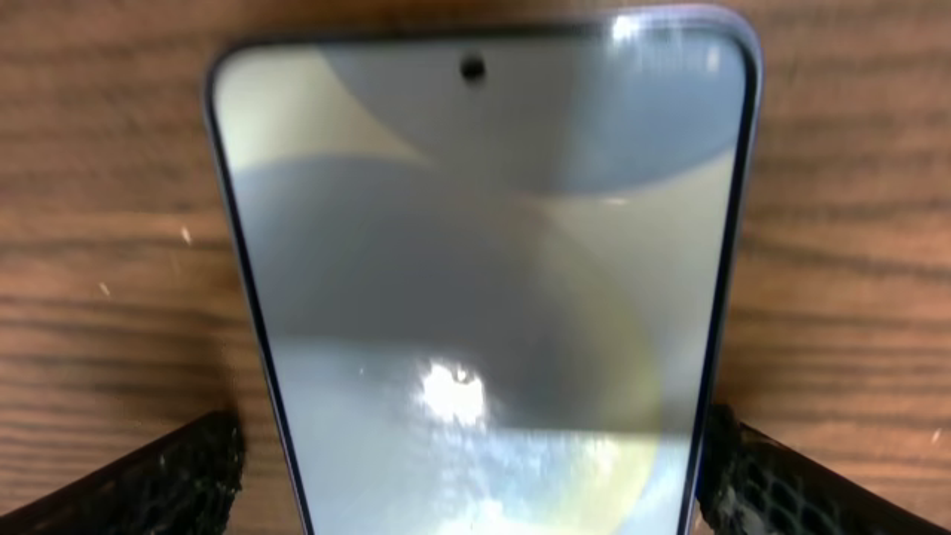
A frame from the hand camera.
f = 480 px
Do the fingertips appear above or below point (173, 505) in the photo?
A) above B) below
A)
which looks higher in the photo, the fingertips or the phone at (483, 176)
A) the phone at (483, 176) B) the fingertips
A)
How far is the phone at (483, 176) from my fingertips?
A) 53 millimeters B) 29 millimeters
A)
